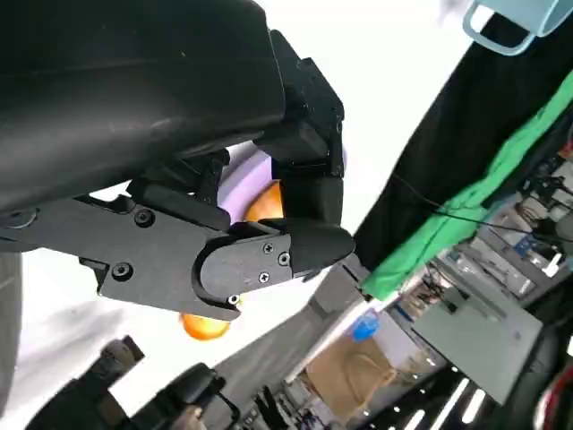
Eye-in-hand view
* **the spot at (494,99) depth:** 67 cm
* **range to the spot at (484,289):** 143 cm
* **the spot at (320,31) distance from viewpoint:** 27 cm
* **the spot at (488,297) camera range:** 137 cm
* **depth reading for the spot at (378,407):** 335 cm
